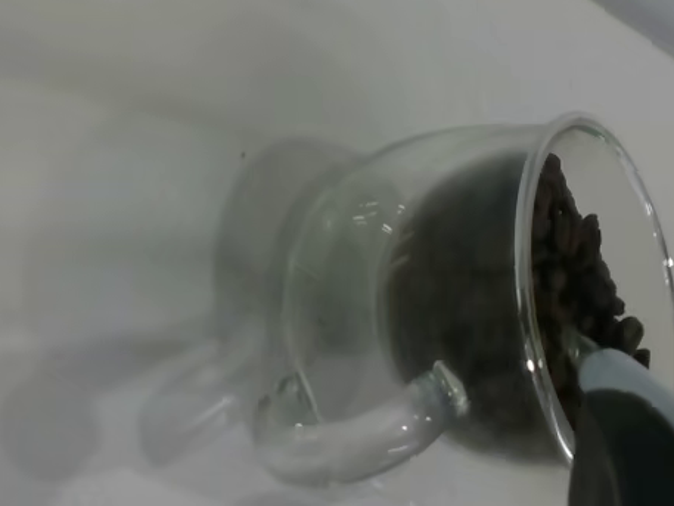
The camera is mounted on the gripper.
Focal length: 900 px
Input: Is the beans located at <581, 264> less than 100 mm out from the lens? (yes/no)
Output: no
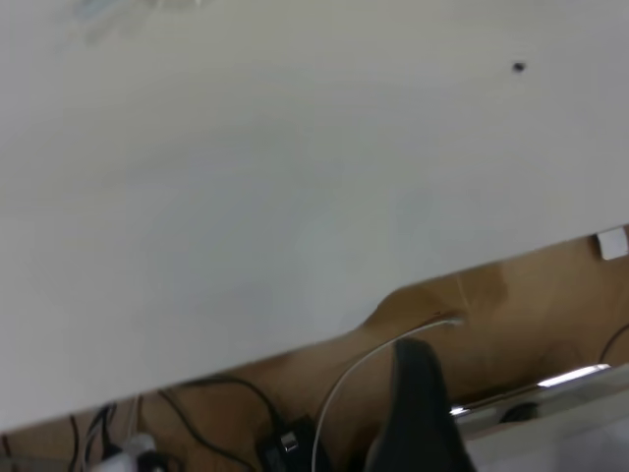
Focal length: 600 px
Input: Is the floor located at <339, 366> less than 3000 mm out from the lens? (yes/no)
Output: yes
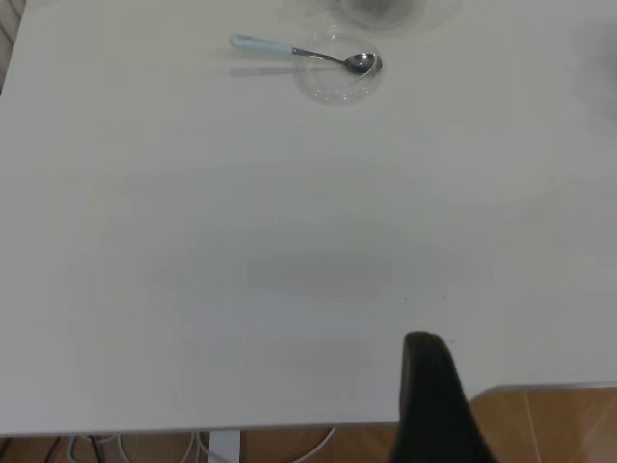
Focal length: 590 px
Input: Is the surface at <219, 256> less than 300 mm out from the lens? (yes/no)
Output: no
